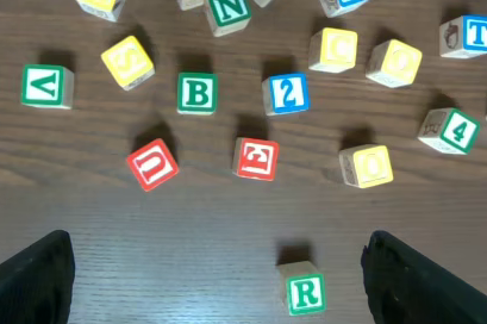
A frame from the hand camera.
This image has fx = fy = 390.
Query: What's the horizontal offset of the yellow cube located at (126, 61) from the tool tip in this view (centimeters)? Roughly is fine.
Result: 7cm left
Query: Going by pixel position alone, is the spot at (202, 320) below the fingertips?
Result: yes
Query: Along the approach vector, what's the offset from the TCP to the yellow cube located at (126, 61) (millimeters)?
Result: 214mm
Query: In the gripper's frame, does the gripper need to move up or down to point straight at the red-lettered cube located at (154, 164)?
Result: down
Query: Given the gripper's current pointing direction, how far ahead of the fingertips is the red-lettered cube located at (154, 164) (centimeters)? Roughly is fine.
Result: 18cm
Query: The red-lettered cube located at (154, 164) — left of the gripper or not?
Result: yes
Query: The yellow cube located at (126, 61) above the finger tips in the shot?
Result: yes
